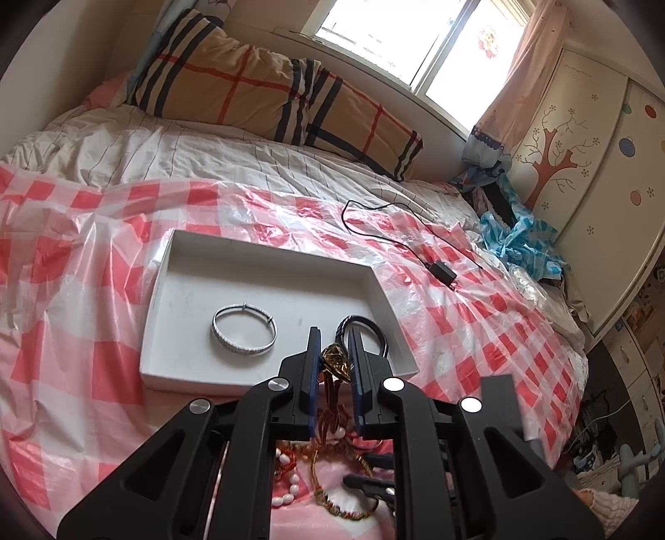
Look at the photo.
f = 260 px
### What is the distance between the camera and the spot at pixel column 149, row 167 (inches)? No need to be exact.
15 in.

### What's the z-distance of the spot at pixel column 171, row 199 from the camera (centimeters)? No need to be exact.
35 cm.

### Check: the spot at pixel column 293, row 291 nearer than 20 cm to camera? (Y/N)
N.

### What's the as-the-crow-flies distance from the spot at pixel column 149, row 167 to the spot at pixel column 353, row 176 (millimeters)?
622 mm.

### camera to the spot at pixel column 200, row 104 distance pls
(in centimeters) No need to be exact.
59 cm.

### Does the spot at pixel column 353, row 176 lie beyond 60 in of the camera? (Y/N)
N.

